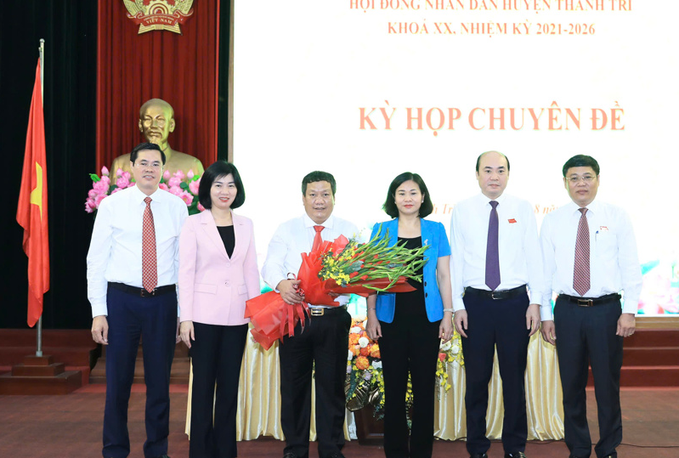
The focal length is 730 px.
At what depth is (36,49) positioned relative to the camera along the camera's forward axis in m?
6.28

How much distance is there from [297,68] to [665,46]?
3.00m

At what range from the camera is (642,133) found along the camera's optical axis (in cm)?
583

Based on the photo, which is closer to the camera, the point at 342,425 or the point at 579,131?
the point at 342,425

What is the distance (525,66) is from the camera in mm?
5849

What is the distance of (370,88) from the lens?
5904 millimetres

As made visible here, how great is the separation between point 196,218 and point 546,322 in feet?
4.95

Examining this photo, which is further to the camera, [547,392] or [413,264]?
[547,392]

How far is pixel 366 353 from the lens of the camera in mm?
3502

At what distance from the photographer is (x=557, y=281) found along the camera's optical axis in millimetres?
3021

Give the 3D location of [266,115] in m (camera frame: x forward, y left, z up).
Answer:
(5.94, 0.60, 0.93)

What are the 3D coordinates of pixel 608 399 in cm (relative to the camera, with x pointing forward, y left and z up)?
(293, -110, -69)

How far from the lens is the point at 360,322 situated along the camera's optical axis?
3.62 m

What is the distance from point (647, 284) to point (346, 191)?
2.54 metres

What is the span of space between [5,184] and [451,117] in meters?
3.83

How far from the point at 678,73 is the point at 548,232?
3572 millimetres

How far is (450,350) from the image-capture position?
3.55 m

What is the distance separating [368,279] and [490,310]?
1.86 ft

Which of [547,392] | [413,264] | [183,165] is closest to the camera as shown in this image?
[413,264]

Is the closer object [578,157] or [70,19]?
[578,157]

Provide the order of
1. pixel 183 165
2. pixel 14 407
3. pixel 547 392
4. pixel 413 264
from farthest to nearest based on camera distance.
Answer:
pixel 183 165 → pixel 14 407 → pixel 547 392 → pixel 413 264

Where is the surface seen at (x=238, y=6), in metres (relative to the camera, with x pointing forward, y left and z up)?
(5.95, 0.83, 1.82)

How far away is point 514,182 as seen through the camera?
19.2 ft
